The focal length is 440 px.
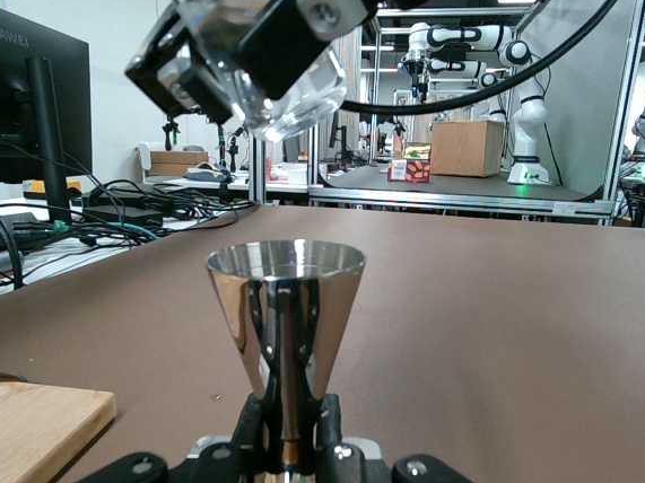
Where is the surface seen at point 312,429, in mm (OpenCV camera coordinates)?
(-3, 56, 129)

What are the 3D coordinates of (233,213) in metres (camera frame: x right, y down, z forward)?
(-0.233, -0.072, 1.146)

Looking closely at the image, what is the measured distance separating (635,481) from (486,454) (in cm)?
8.4

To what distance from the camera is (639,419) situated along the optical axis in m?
0.32

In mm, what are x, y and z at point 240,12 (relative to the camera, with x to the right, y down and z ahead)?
(-42, -117, 226)

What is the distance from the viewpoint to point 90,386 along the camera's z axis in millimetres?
339

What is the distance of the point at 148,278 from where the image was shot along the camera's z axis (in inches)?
24.07

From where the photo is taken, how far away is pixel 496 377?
37.0 centimetres

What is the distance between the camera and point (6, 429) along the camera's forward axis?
259mm

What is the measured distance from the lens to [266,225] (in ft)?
3.39

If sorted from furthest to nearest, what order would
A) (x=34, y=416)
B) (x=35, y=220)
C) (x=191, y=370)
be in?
(x=35, y=220) > (x=191, y=370) > (x=34, y=416)

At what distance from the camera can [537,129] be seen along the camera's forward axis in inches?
89.07

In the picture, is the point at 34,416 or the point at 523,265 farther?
the point at 523,265

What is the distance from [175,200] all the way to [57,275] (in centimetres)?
50.4

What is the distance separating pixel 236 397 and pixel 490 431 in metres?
0.19

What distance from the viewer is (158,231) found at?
908 millimetres

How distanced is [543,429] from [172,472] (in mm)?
280

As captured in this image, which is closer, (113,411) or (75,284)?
(113,411)

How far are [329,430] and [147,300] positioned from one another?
45.0 centimetres

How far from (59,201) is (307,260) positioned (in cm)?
88.4

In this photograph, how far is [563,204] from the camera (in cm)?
168.5

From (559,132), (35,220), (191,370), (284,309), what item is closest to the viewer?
(284,309)

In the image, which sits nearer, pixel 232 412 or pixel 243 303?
pixel 243 303
